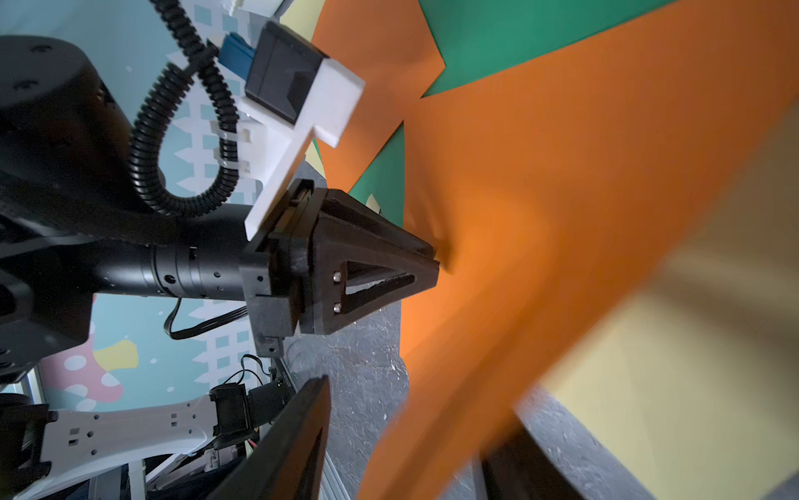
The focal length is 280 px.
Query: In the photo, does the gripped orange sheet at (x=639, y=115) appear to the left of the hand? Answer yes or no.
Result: no
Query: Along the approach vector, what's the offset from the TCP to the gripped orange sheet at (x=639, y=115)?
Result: 5.2 cm along the approach axis.
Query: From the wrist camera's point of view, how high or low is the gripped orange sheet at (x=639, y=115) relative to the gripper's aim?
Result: Just 8.1 cm up.
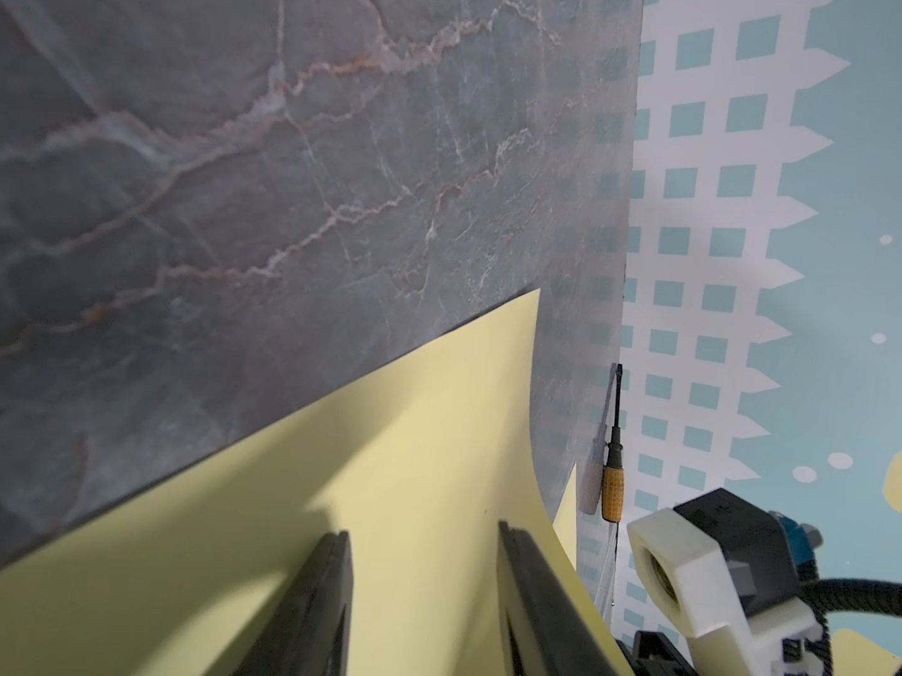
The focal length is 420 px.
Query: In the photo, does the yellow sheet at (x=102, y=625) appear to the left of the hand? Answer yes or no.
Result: yes
